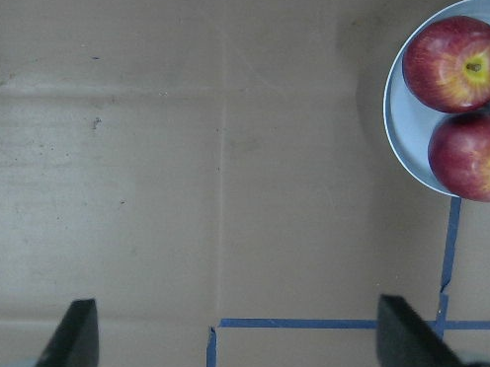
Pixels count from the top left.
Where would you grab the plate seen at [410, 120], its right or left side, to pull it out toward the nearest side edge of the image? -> Right.
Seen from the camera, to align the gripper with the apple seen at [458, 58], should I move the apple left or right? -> Left.
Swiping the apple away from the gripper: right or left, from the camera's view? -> Right.
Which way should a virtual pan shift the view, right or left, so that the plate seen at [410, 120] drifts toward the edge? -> Left.
